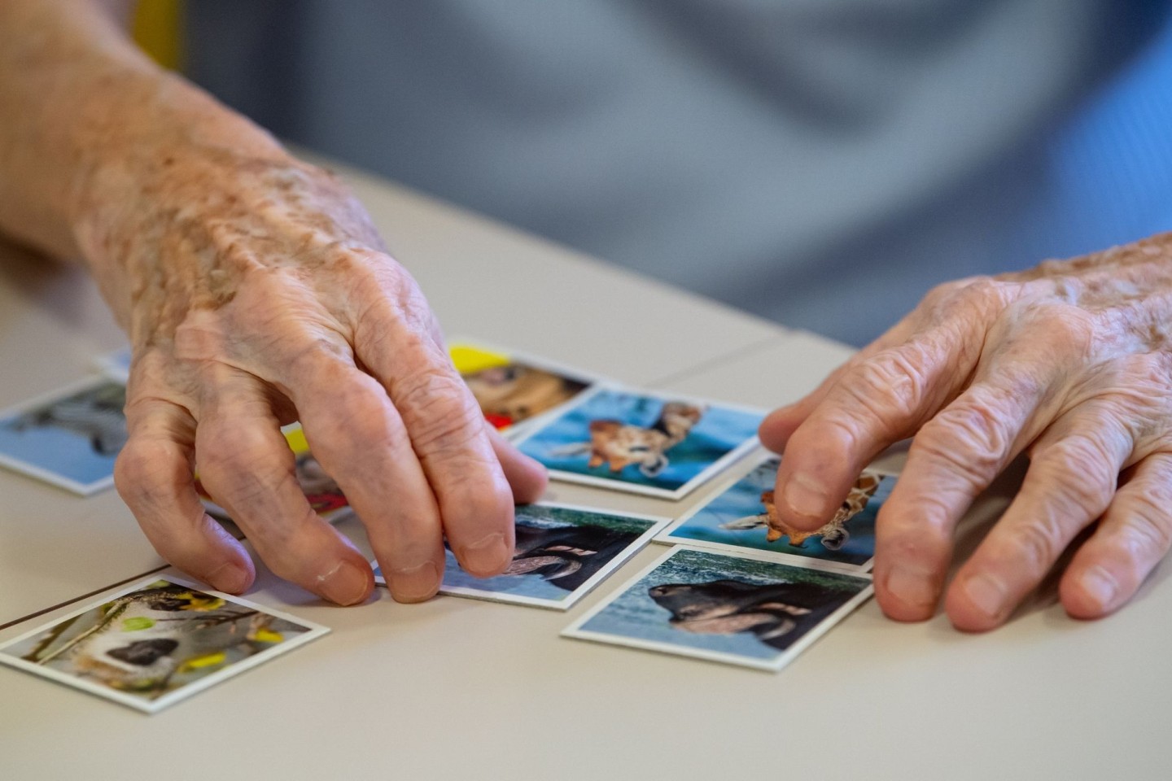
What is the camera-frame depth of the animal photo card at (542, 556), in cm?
87.9
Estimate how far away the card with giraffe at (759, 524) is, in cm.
88.6
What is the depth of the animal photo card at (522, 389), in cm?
100.9
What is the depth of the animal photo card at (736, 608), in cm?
84.5
